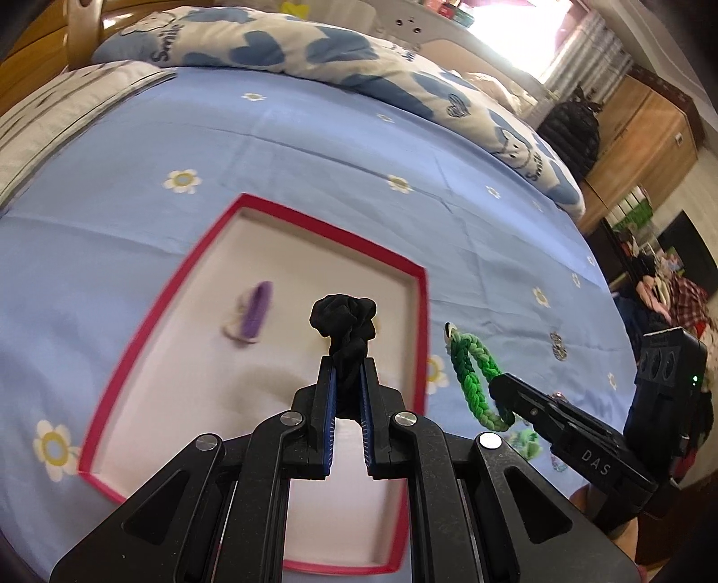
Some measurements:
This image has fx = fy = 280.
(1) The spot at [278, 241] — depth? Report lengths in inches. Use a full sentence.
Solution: Looking through the camera, the spot at [278, 241] is about 10.7 inches away.
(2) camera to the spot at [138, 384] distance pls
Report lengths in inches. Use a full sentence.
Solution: The spot at [138, 384] has a depth from the camera of 5.8 inches.
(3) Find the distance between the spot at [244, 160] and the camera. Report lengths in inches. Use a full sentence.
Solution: The photo places the spot at [244, 160] at a depth of 12.5 inches.
